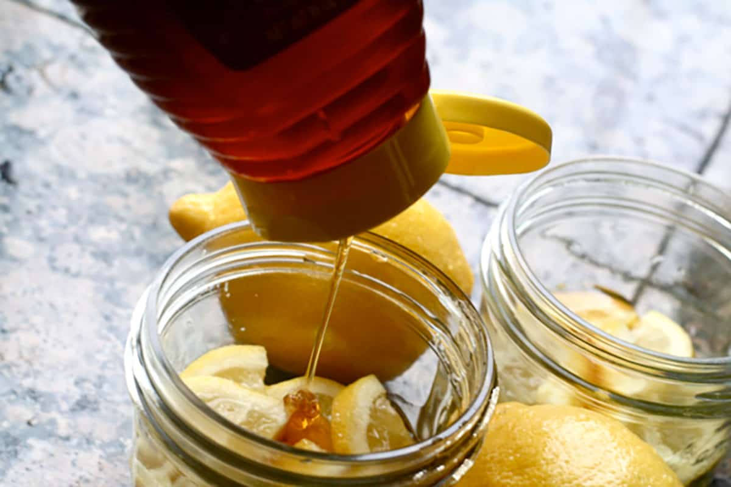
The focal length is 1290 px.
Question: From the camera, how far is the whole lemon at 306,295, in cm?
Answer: Maybe 35.4cm.

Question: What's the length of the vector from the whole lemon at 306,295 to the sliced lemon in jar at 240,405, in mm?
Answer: Looks like 47mm.

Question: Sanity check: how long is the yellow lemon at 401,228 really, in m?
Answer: I'd guess 0.085m.

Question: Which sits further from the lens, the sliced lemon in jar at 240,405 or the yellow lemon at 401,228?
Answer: The farther one is the yellow lemon.

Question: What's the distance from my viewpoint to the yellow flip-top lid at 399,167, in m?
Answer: It's roughly 0.280m from the lens.

